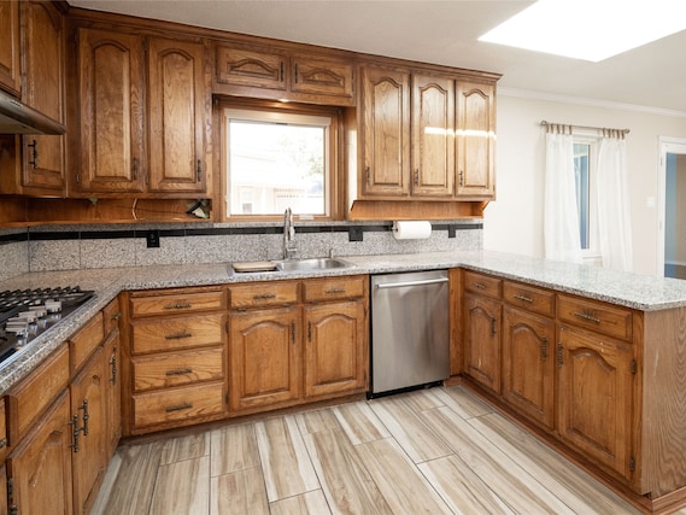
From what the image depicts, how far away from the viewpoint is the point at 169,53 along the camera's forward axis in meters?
2.52

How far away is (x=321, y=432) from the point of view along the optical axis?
7.87 ft

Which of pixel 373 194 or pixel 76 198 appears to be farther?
pixel 373 194

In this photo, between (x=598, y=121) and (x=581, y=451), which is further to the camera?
(x=598, y=121)

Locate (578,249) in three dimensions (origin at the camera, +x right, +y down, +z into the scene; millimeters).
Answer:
(2253, -80, 3937)

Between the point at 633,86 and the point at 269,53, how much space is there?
3272 millimetres

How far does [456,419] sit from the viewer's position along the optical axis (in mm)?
2505

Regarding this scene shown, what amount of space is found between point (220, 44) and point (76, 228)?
1454mm

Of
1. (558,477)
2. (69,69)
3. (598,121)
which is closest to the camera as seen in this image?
(558,477)

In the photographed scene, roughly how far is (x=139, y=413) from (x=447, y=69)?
10.2 ft

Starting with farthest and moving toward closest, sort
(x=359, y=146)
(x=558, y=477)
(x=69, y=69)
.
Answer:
(x=359, y=146)
(x=69, y=69)
(x=558, y=477)

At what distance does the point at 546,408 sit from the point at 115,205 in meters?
2.80

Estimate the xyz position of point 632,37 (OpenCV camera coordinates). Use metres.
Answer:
(1.96, -1.49, 2.77)

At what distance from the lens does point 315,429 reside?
243 centimetres

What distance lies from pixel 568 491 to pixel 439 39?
2.64 m

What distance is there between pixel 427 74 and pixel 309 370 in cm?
232

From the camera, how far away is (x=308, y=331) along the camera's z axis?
2.57 metres

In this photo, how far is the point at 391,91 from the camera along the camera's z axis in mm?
3043

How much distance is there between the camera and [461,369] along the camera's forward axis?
2.95m

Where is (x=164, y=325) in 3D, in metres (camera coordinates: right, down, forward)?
(-0.96, 0.37, 2.28)

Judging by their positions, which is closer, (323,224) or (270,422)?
(270,422)

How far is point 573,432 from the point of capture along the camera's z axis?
2.01 metres

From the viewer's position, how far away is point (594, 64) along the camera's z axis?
3.15m
